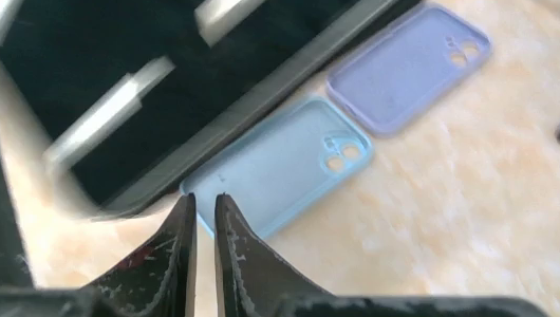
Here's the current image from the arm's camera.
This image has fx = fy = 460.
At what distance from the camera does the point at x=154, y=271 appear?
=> 8.5 centimeters
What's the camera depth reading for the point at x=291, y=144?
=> 39.3 centimeters
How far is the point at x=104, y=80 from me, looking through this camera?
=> 9.0 centimeters
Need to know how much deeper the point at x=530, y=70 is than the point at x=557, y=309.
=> 9.4 centimeters
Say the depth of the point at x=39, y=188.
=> 36.8 centimeters
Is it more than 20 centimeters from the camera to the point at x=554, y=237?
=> Yes
